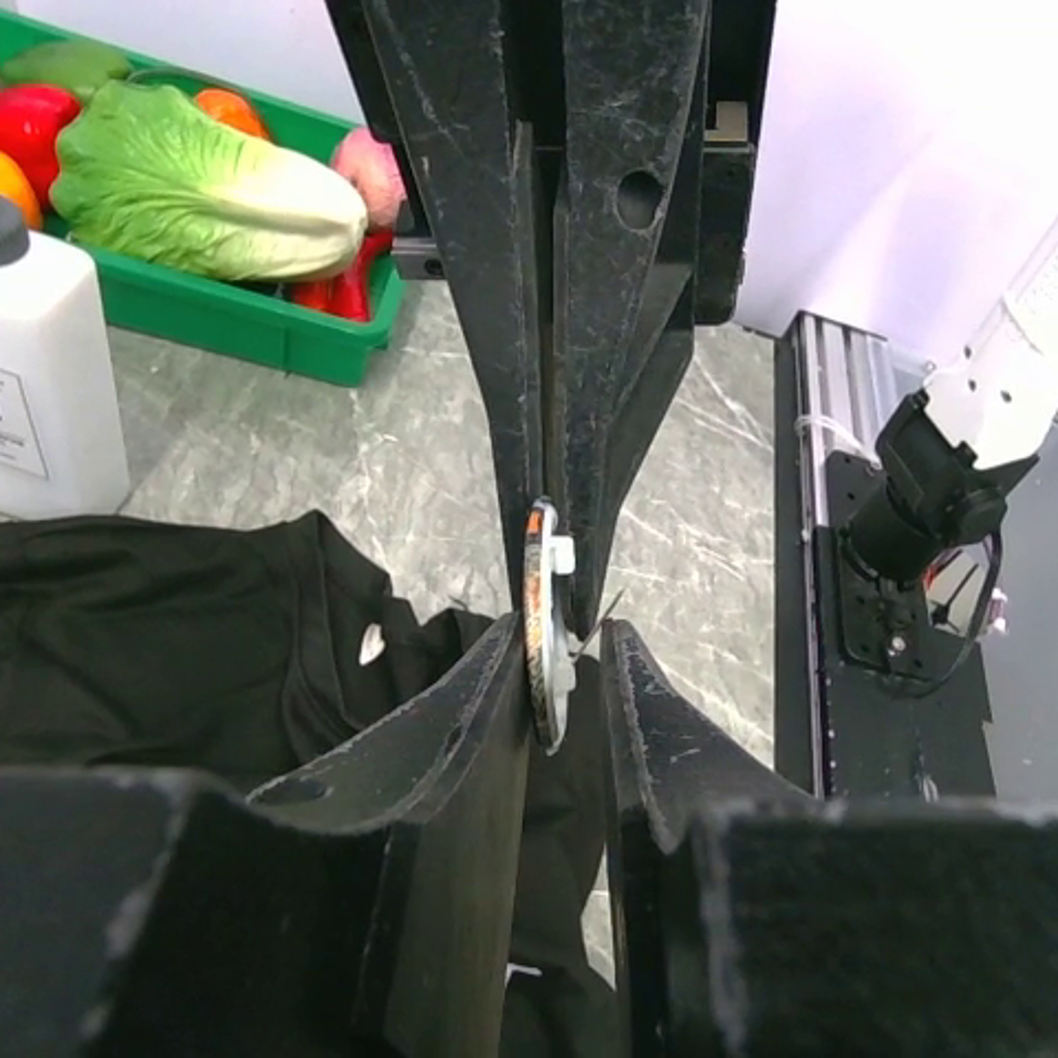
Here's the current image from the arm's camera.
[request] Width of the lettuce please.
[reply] 0.091 m.
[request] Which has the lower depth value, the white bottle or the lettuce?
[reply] The white bottle.
